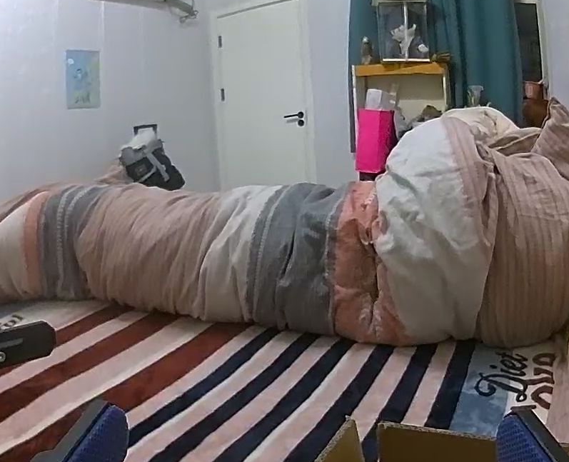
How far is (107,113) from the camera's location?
2.922 metres

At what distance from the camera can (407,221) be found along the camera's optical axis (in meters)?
0.632

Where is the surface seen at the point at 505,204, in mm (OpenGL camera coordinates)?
(317, 45, -580)

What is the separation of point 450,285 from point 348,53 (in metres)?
2.861

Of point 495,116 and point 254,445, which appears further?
point 495,116

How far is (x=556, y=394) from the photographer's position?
49.2cm

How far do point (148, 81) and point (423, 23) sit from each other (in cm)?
207.3

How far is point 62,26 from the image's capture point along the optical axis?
2484 mm

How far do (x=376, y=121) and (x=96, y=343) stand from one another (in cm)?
242.0

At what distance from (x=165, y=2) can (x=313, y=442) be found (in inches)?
144.69

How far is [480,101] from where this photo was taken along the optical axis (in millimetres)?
2659

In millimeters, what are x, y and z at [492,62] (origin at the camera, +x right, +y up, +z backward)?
(1374, 1177, -2581)

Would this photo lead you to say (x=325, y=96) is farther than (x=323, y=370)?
Yes

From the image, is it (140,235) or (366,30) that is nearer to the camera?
(140,235)

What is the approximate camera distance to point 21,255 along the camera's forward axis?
91.8cm

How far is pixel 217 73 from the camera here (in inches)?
149.94

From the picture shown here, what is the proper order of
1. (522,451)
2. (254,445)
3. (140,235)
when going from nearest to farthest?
(522,451) → (254,445) → (140,235)

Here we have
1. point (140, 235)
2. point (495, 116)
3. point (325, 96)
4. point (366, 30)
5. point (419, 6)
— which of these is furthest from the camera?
point (325, 96)

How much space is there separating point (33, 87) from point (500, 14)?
3.069m

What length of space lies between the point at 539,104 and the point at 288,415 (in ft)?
7.742

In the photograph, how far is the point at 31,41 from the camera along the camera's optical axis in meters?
2.296

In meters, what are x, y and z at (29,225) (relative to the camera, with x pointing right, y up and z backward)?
(-0.605, 0.029, -0.921)

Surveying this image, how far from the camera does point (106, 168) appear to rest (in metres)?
2.954
